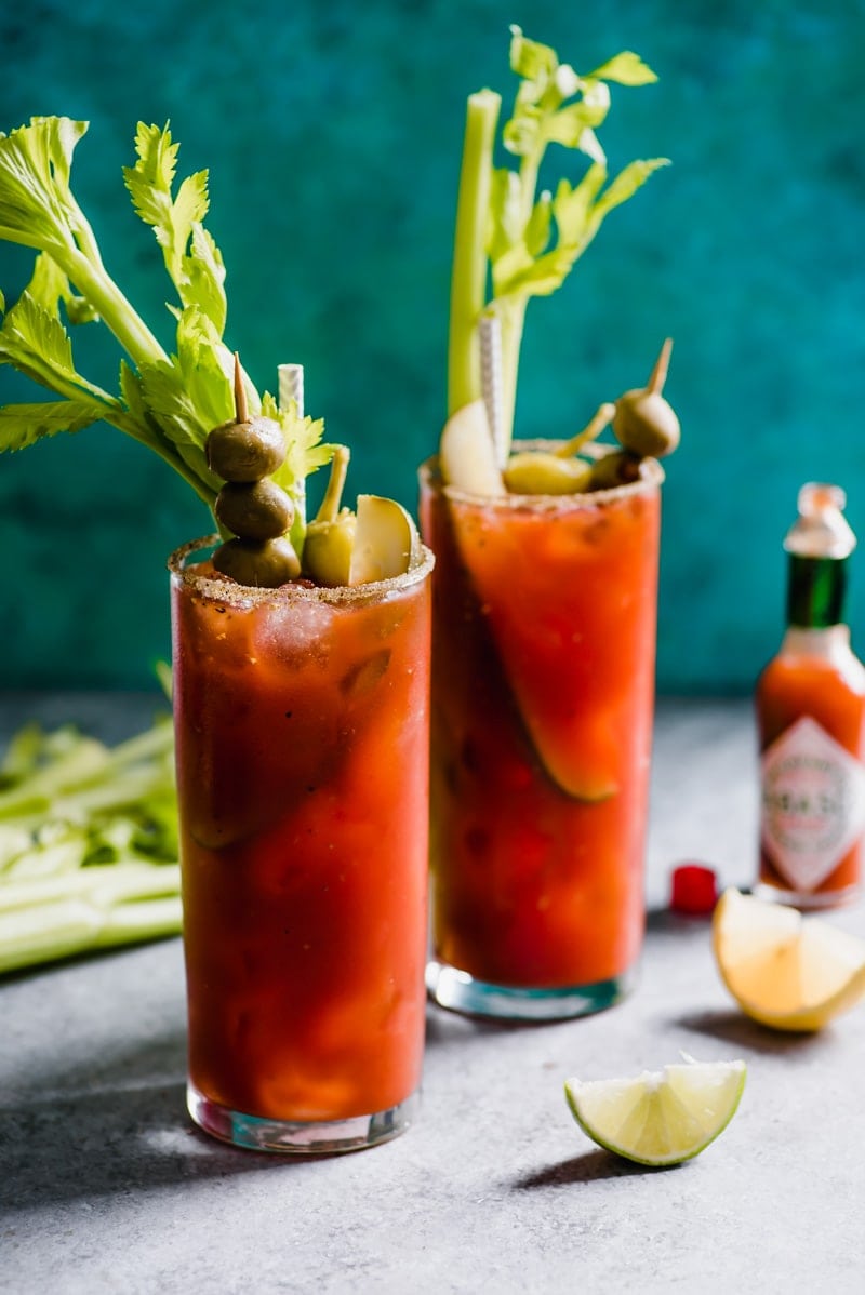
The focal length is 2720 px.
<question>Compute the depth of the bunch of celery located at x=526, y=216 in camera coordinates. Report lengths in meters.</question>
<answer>About 0.804 m</answer>
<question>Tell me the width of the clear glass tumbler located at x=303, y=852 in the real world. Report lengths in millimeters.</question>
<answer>About 64 mm</answer>
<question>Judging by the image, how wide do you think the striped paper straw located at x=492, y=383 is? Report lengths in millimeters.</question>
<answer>About 6 mm</answer>
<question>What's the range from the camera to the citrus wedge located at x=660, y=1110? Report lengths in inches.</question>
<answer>About 29.2 in</answer>
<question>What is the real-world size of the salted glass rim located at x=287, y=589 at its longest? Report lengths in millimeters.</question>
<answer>About 65 mm</answer>
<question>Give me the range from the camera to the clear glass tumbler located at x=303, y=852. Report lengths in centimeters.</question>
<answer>About 71.9 cm</answer>
